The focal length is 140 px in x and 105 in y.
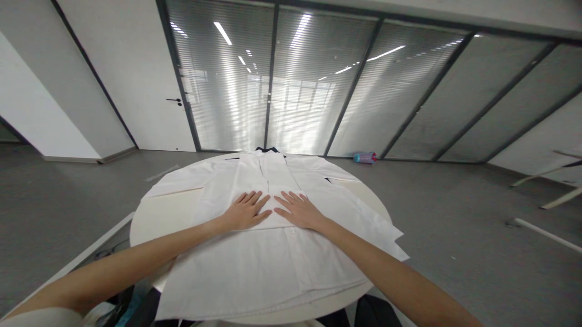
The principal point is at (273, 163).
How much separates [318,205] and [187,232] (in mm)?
359

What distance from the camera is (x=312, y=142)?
21.296ft

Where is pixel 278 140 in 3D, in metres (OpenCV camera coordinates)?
(0.168, -1.155, 5.329)

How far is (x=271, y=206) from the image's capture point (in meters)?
0.41

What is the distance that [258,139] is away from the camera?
5354 mm

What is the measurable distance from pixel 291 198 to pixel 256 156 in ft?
1.17

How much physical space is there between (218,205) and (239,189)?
92 millimetres

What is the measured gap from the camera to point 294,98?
6834 millimetres

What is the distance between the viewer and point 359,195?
52.4 centimetres

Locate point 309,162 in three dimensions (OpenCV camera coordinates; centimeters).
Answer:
(18.1, -1.0, 73.7)

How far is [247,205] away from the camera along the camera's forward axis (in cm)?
40.8

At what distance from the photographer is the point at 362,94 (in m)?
3.06

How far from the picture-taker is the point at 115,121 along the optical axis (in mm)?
2074

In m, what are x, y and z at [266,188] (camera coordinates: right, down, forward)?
(-0.027, 0.114, 0.503)

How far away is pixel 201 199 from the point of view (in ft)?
1.50
